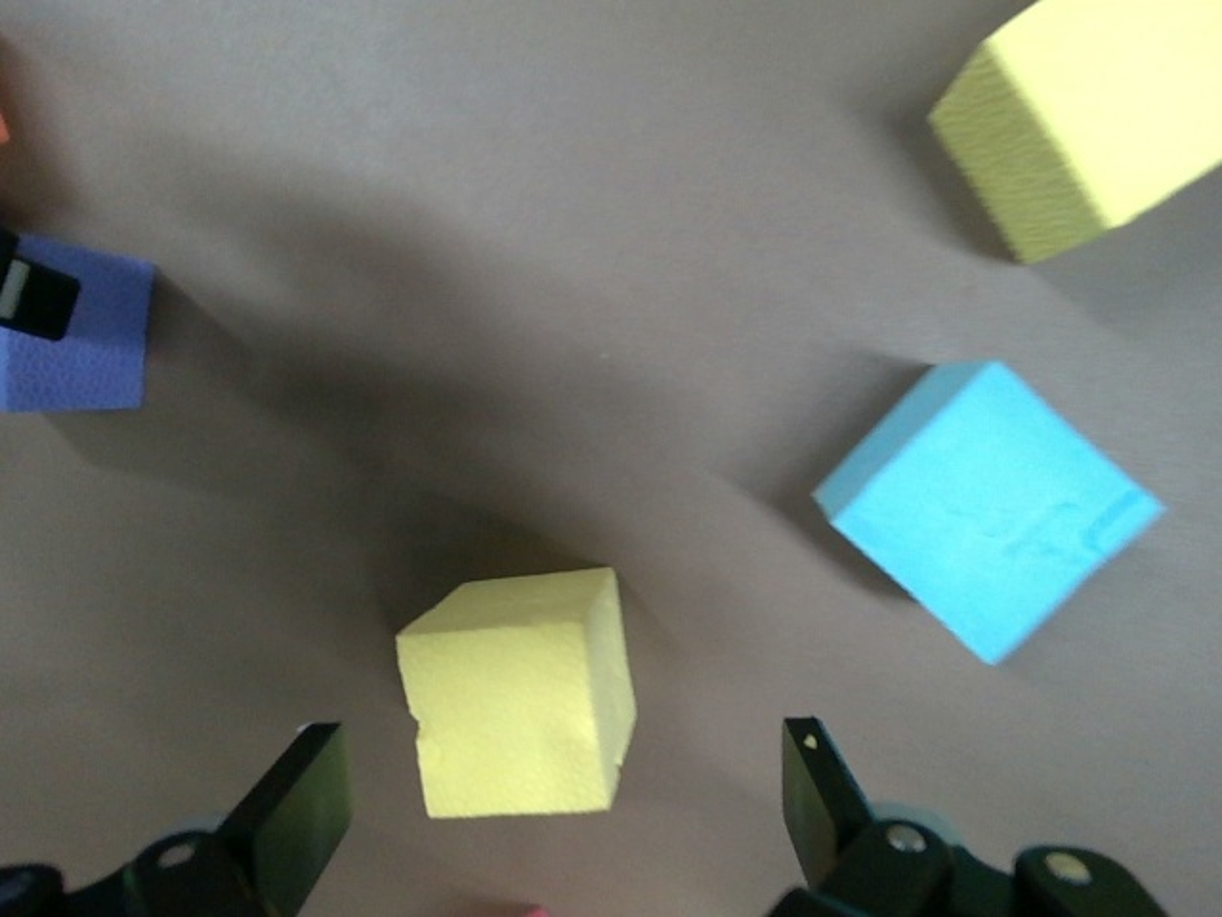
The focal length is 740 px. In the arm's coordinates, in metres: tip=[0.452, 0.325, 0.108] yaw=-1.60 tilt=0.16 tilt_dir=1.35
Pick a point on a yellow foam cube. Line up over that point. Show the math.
Yellow foam cube: at (516, 667)
Where the gripper would land: (612, 637)
Error right in the image ≈ -0.025 m
Error up in the image ≈ -0.003 m
Image right, in the arm's axes = (cos(yaw), sin(yaw)) = (cos(-1.60), sin(-1.60)) = (-0.029, -1.000)
Image up, in the arm's axes = (-sin(yaw), cos(yaw)) = (1.000, -0.029)
Move = error right × image right + error up × image up = -0.025 × (-0.029, -1.000) + (-0.003) × (1.000, -0.029) = (-0.002, 0.025) m
New position = tip + move = (0.452, 0.325) + (-0.002, 0.025) = (0.450, 0.350) m
Length of the move = √((-0.002)² + 0.025²) = 0.025 m
Lined up already (within 0.02 m)? 0.025 ≥ 0.02, so no
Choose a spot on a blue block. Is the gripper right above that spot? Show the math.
Blue block: at (974, 495)
Where the gripper would land: (612, 637)
Error right in the image ≈ 0.101 m
Error up in the image ≈ 0.047 m
Image right, in the arm's axes = (cos(yaw), sin(yaw)) = (cos(-1.60), sin(-1.60)) = (-0.029, -1.000)
Image up, in the arm's axes = (-sin(yaw), cos(yaw)) = (1.000, -0.029)
Move = error right × image right + error up × image up = 0.101 × (-0.029, -1.000) + 0.047 × (1.000, -0.029) = (0.044, -0.102) m
New position = tip + move = (0.452, 0.325) + (0.044, -0.102) = (0.496, 0.223) m
Length of the move = √(0.044² + (-0.102)²) = 0.111 m
Lined up (within 0.02 m)? 0.111 ≥ 0.02, so no
